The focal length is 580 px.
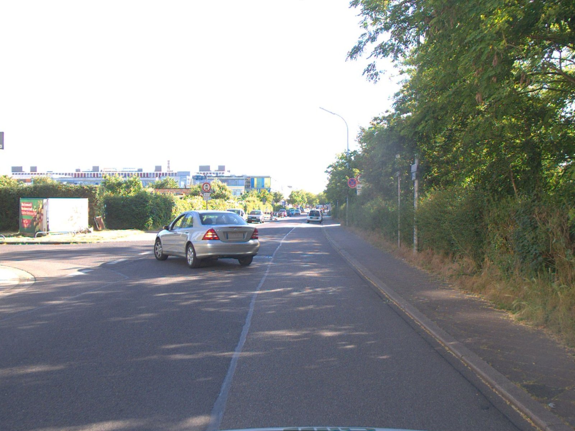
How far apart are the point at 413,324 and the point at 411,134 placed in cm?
635

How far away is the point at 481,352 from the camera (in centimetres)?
595

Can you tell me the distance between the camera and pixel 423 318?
8046 millimetres

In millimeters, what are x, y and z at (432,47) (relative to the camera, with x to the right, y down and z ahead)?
(1742, -1926, 6921)

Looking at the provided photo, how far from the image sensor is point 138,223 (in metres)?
36.9

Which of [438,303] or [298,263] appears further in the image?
[298,263]

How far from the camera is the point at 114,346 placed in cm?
631

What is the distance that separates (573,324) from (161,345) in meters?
4.58

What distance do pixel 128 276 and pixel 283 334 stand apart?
676 centimetres

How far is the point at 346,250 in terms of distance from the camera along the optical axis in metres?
19.6

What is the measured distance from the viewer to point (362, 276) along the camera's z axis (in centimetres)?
1267

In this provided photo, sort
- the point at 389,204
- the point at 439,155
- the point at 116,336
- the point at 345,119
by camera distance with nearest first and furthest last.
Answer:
the point at 116,336 < the point at 439,155 < the point at 389,204 < the point at 345,119

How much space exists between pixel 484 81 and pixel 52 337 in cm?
578

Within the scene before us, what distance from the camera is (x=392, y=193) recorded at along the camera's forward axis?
24.6m

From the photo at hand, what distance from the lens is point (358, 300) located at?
30.9 feet

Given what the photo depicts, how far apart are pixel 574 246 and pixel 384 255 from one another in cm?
947

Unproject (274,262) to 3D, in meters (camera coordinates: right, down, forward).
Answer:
(-0.35, 1.18, 15.51)

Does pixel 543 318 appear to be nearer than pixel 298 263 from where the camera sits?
Yes

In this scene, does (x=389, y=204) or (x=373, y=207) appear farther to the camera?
(x=373, y=207)

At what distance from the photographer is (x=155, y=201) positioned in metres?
37.7

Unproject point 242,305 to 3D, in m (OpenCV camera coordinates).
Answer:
(-0.69, 1.31, 8.90)

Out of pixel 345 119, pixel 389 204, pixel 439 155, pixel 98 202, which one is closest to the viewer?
pixel 439 155

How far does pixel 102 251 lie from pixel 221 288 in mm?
10563
